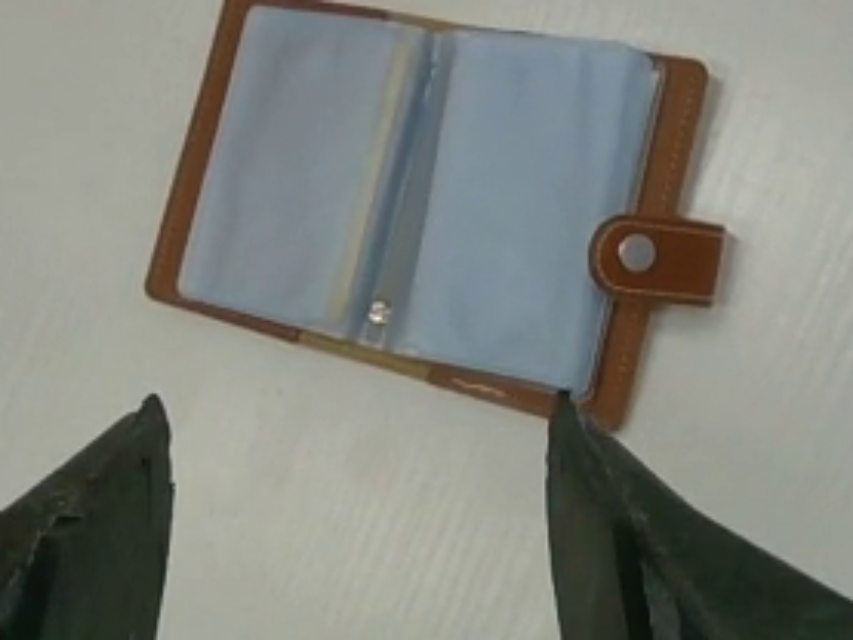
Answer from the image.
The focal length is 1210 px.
(1) 2.9 in: is the card holder located at [401, 192] wider than that?
Solution: yes
